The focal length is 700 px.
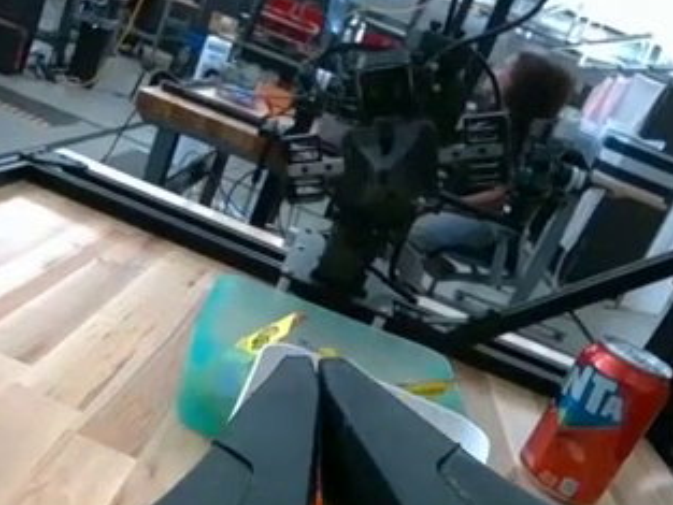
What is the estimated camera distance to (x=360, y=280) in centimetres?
74.1

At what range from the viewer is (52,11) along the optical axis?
17.287 feet

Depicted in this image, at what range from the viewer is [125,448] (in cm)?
38.8

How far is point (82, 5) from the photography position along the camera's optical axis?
504.2cm

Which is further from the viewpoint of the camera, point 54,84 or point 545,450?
point 54,84

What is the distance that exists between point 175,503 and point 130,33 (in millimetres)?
5572

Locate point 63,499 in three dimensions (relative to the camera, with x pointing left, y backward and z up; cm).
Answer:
(13.5, -32.9, -12.3)

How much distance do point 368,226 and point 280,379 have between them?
24.85 inches

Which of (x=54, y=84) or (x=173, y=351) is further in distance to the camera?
(x=54, y=84)

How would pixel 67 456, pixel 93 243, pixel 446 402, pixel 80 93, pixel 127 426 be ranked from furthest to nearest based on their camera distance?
pixel 80 93
pixel 93 243
pixel 446 402
pixel 127 426
pixel 67 456

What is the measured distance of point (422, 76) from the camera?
576 mm

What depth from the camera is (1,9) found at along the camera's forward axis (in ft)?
16.031

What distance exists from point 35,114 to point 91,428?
4664 millimetres

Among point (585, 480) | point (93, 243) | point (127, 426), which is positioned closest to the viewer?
point (127, 426)

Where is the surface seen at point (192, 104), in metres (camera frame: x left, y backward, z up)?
(0.390, -1.854, 0.398)

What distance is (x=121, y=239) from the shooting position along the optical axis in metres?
0.693

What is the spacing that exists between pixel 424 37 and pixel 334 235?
22.2 centimetres

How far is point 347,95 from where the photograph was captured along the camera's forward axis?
593mm

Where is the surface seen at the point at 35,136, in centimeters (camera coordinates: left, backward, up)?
(181.8, -404.5, 70.2)

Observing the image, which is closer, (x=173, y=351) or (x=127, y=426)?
(x=127, y=426)

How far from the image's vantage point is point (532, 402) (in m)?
0.727

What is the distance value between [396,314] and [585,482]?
0.269m

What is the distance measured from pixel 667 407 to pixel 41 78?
5.643 metres
